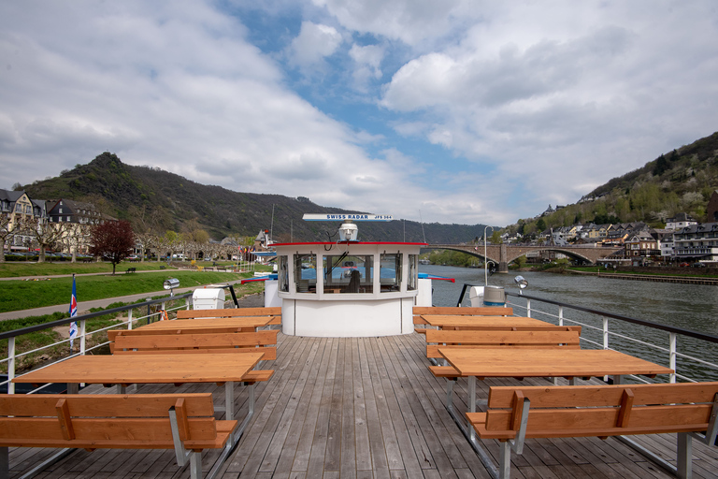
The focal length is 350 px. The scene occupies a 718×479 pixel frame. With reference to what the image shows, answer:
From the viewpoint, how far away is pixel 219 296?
310 inches

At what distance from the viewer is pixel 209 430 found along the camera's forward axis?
2.12m

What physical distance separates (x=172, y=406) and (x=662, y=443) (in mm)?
4022

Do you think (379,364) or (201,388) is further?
(379,364)

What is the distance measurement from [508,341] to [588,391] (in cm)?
205

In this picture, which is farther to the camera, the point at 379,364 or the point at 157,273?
the point at 157,273

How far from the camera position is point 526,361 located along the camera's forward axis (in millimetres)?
3262

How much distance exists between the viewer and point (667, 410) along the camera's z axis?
2.29 meters

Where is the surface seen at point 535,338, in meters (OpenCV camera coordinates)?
(2.18, 1.22, 4.29)

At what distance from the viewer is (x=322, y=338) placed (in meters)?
6.95

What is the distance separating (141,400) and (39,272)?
3025 centimetres

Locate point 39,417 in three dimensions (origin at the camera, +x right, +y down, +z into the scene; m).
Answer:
(-2.15, 1.20, 2.34)

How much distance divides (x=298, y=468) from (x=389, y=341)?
163 inches

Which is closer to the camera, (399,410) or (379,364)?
(399,410)

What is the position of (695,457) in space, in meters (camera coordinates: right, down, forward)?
(2.76, 1.79, 2.86)

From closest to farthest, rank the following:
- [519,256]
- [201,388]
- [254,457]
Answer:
[254,457], [201,388], [519,256]

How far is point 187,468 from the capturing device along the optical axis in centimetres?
274

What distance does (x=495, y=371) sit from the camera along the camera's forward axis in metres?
2.86

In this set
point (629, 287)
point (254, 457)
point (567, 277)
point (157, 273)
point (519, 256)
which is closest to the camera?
point (254, 457)

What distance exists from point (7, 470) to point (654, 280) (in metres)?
63.6

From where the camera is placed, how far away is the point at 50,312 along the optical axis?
49.3 feet

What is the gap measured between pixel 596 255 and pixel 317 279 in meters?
79.8

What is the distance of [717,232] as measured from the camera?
62.8 meters
